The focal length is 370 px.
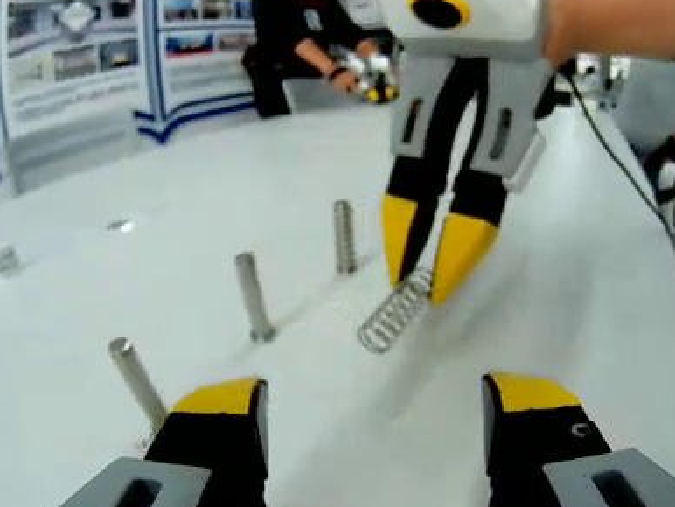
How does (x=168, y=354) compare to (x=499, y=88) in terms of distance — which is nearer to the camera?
(x=499, y=88)

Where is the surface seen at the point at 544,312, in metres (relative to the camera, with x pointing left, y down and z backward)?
(-0.136, 0.043, -0.218)

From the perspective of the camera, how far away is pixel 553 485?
0.048m

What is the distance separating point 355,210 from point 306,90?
46.74 inches

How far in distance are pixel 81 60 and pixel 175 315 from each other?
6.713 feet

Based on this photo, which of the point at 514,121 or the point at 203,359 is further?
the point at 203,359

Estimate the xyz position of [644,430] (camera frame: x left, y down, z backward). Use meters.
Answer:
(-0.145, 0.095, -0.119)

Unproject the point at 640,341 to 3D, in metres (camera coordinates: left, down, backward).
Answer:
(-0.185, 0.063, -0.170)

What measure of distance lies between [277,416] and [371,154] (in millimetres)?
551

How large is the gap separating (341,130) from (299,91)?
1.986 feet

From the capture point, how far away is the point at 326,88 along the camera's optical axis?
1454mm

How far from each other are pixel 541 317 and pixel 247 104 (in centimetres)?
259.6

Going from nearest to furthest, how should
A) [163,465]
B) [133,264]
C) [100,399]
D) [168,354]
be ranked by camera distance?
[163,465] → [100,399] → [168,354] → [133,264]

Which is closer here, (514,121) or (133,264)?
(514,121)

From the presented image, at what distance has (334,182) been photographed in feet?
1.673

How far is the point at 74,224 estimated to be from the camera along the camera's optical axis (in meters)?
0.450

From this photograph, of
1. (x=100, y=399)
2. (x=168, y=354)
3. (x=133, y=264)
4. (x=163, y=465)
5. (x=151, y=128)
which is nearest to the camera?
(x=163, y=465)

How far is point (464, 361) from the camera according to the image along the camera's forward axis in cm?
19.4

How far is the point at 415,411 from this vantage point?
0.168 metres

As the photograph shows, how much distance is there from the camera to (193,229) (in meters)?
0.394

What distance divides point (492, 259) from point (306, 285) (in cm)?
15.0

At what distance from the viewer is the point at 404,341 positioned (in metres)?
0.216

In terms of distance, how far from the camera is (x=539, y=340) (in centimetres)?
19.7
